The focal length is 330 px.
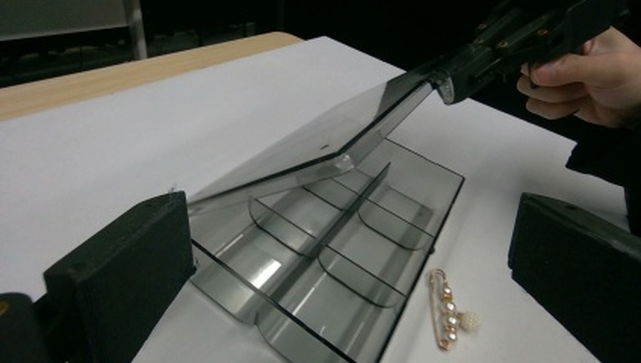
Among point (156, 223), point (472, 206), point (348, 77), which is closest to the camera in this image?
point (156, 223)

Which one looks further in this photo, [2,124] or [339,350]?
[2,124]

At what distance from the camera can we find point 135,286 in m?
0.064

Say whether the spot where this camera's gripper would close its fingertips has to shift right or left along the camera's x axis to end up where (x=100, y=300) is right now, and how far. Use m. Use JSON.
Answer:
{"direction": "left", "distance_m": 0.047}

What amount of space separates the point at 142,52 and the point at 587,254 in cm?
192.1

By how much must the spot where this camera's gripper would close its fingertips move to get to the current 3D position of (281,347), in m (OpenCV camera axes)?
(-0.031, 0.085, 0.069)

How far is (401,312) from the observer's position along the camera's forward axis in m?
0.214

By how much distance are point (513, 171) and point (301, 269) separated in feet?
0.951

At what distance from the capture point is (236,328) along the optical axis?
186 mm

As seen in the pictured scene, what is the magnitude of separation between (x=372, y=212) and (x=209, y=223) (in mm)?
131

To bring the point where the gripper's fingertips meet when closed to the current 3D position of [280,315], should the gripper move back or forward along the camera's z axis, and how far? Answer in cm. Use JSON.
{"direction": "forward", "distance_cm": 8.2}

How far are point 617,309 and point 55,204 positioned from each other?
28.8 centimetres

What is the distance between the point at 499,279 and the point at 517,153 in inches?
8.82

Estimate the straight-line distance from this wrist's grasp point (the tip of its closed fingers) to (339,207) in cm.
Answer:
16.2

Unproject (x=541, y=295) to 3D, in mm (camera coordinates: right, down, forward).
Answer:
(53, 27, 78)

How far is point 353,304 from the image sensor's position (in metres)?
0.211

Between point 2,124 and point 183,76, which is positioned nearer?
point 2,124

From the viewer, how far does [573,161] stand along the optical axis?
0.313 meters

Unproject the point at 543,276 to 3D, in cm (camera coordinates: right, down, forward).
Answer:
(5.3, 2.3, 7.8)

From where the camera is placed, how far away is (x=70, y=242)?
204 mm

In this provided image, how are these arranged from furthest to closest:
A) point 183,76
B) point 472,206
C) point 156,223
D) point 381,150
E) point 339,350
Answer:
point 183,76 → point 381,150 → point 472,206 → point 339,350 → point 156,223

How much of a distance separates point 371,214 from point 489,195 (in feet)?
0.460

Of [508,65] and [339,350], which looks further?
[508,65]

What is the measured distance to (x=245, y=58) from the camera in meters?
0.463

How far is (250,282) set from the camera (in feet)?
0.683

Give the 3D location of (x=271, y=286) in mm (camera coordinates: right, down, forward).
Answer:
(-31, 67, 209)

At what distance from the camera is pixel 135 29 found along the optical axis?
1.533 m
